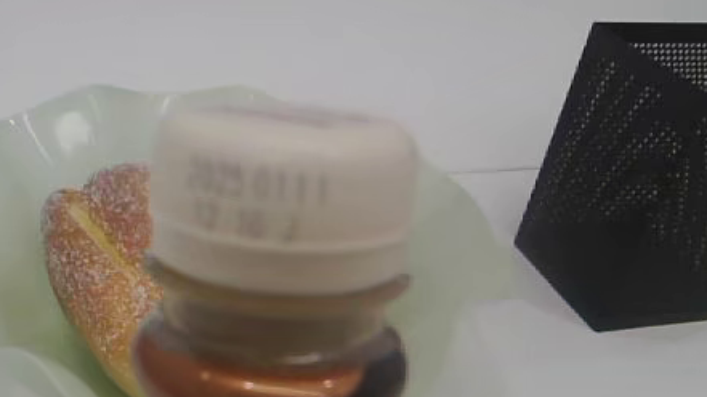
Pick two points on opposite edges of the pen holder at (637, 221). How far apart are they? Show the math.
True size ≈ 12.7 cm
Edges: (634, 24), (634, 325)
Apparent size = 325 − 24 = 301 px
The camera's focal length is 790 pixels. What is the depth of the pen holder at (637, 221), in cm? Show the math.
Depth = focal length × true size / apparent size = 790 × 12.7 / 301 = 33.3 cm
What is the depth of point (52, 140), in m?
0.34
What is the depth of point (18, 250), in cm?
30.5
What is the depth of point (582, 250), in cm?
34.2
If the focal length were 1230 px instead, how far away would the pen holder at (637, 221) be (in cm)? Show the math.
Depth = focal length × true size / apparent size = 1230 × 12.7 / 301 = 51.9 cm
